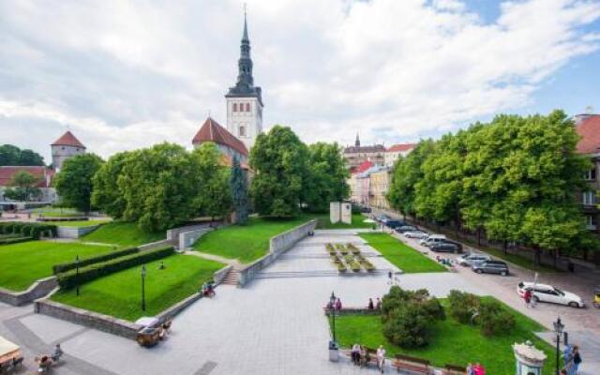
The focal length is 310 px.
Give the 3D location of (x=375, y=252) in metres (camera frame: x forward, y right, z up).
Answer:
(32.41, 7.91, -6.83)

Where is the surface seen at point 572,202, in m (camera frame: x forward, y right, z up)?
(24.75, 21.81, -1.16)

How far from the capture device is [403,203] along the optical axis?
5041cm

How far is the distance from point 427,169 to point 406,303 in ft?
91.2

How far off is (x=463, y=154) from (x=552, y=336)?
73.4 feet

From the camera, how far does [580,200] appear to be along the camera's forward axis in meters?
30.5

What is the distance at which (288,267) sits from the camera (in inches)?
1077

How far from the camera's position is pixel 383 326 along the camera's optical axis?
15391 millimetres

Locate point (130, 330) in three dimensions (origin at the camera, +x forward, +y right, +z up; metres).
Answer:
(16.19, -8.86, -7.49)

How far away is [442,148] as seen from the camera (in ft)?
129

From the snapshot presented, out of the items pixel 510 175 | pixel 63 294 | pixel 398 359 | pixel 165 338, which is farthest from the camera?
pixel 510 175

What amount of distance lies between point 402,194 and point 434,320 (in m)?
35.9

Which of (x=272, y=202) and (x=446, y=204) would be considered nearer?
(x=446, y=204)

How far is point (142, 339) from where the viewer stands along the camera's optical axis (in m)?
15.1

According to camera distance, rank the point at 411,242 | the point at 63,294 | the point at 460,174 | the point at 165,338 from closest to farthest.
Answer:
the point at 165,338 < the point at 63,294 < the point at 460,174 < the point at 411,242

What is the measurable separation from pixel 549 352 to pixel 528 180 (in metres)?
15.5

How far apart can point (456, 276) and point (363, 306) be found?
10760 millimetres

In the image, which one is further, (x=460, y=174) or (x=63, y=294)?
(x=460, y=174)

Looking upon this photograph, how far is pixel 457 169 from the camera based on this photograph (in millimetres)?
31844

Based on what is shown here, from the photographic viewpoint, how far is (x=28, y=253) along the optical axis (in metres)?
30.8

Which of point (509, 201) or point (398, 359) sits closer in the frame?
point (398, 359)

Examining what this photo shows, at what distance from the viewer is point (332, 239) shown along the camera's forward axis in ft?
130

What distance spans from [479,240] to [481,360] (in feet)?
86.2
